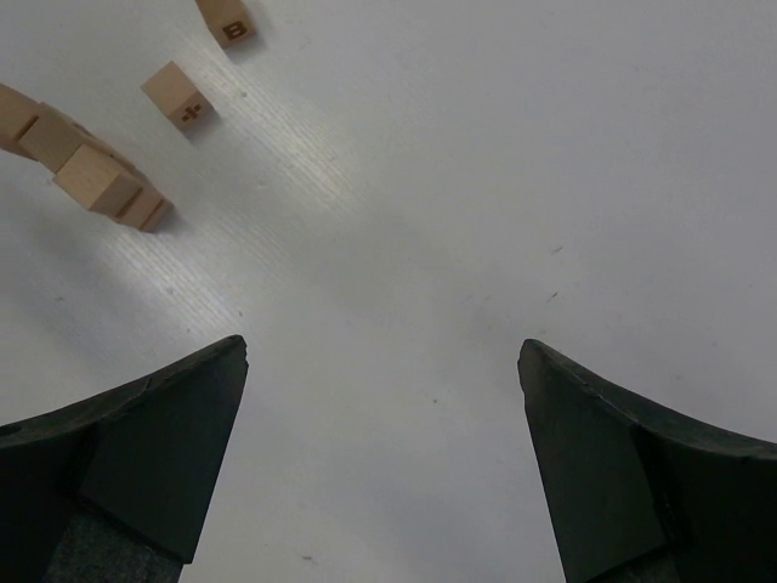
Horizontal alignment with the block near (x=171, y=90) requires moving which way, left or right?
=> To bring the tool in line with the block near (x=171, y=90), nudge it left.
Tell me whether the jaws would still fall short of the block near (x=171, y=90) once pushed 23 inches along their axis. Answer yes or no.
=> no
